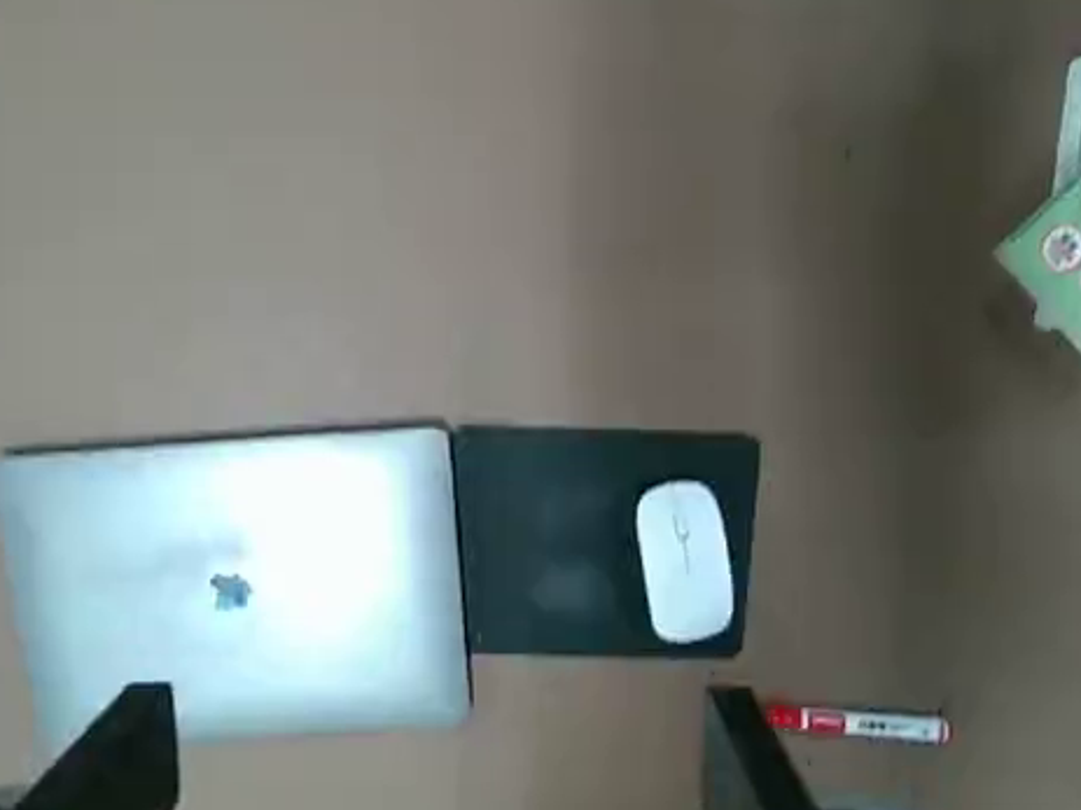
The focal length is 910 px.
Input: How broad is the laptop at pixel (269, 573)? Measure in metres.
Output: 0.210 m
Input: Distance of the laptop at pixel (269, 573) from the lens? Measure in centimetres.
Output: 61.6 cm
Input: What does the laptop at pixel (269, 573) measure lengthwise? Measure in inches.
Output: 12.0 in
